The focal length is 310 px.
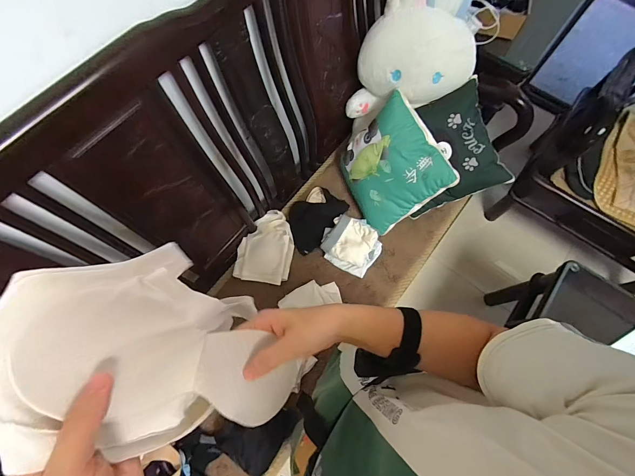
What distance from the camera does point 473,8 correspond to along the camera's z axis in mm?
1031

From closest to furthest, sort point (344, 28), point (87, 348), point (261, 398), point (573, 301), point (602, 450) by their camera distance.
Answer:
point (602, 450) < point (87, 348) < point (261, 398) < point (344, 28) < point (573, 301)

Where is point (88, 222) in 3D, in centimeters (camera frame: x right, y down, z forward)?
(-45.2, -3.0, 60.7)

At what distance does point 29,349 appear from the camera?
0.191 meters

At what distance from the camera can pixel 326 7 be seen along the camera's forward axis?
0.791 meters

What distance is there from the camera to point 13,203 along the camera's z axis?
0.490 meters

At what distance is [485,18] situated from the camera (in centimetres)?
102.5

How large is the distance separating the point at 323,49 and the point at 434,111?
0.397 metres

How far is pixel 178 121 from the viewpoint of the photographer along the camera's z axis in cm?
63.2

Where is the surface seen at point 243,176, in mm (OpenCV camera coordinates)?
(-209, -174, 869)

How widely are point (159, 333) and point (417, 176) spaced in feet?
2.751

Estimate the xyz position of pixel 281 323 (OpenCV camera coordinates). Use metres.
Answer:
(-0.038, 0.089, 0.322)

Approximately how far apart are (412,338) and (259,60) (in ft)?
2.329

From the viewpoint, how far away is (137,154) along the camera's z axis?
1.974 feet

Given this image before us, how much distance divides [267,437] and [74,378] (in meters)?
0.775

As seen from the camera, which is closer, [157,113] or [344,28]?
[157,113]

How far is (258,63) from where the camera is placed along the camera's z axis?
744mm

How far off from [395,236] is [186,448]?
89.2 centimetres

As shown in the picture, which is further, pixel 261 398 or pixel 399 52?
pixel 399 52

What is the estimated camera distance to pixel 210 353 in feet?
0.914

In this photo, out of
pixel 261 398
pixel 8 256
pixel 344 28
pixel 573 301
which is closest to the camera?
pixel 261 398

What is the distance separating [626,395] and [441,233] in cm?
94.1

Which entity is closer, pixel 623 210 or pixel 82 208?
pixel 82 208
